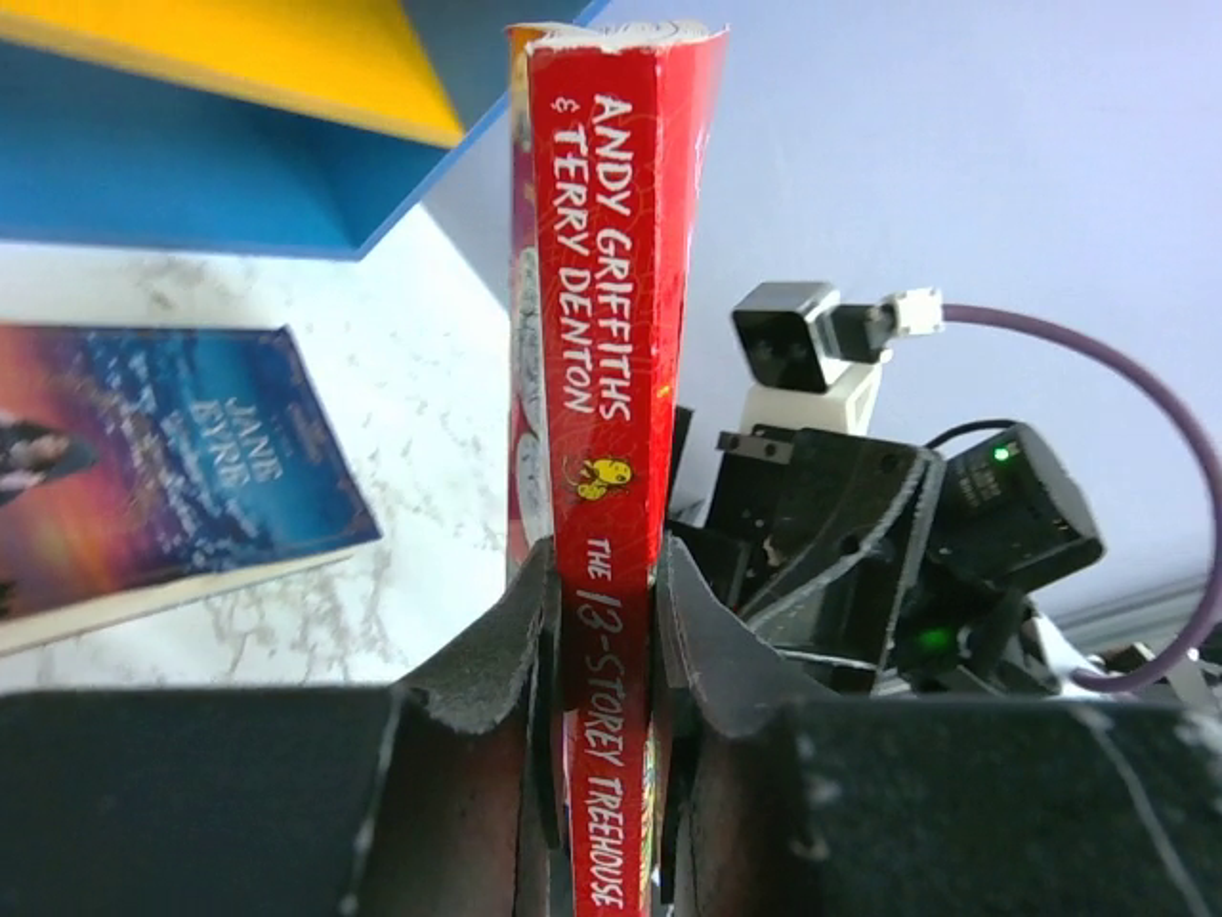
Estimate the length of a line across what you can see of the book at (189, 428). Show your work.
Actual size ~ 14.6 cm
Opposite edges: (189, 329), (189, 598)
Size in pixels = 598 - 329 = 269 px
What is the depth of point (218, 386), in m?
0.405
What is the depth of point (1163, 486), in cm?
64.0
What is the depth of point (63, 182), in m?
0.408
